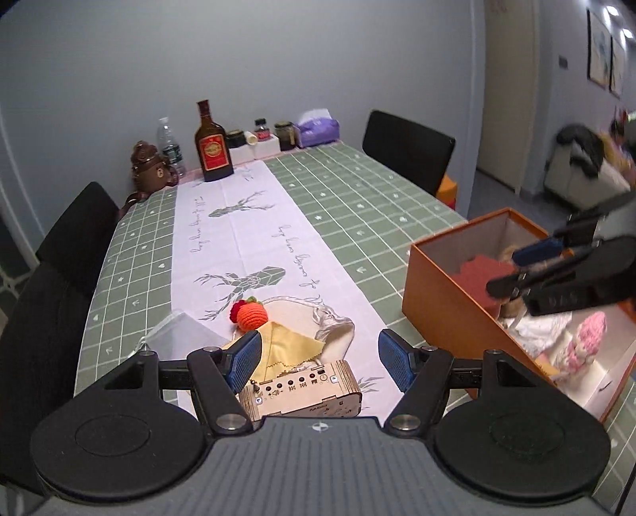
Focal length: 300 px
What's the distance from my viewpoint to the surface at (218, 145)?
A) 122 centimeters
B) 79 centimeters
B

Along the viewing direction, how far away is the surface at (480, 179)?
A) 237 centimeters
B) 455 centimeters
A

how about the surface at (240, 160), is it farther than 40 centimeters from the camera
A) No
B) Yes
B

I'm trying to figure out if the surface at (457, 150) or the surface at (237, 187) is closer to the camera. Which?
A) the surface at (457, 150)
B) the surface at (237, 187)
B

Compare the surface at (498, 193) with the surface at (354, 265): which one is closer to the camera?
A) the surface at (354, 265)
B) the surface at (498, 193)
A

